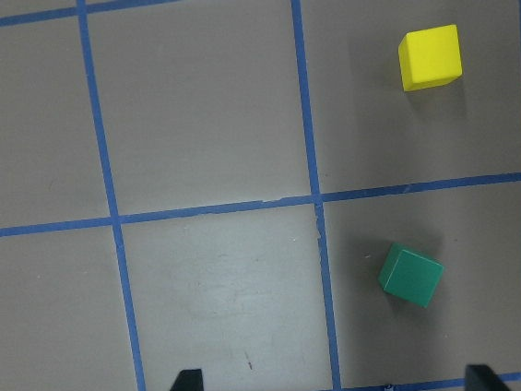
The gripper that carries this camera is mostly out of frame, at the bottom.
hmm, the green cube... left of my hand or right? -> right
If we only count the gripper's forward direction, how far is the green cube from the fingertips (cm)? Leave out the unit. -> 28.8
